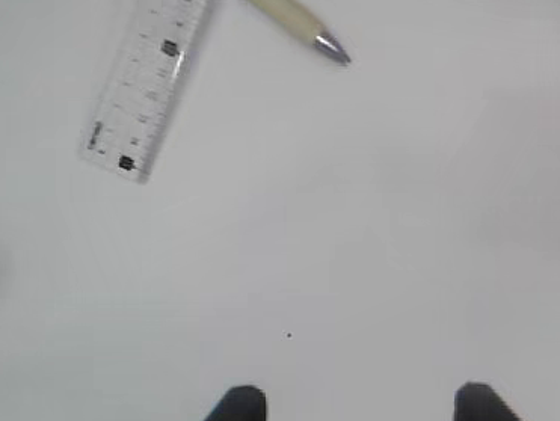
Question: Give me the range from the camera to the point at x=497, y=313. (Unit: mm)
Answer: 308

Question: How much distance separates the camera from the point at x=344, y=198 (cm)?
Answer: 30.5

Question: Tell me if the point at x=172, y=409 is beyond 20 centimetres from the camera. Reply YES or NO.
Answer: YES

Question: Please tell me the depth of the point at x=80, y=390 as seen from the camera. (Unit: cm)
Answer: 32.6

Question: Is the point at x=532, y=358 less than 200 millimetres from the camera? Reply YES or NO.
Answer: NO

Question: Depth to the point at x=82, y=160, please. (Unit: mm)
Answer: 312

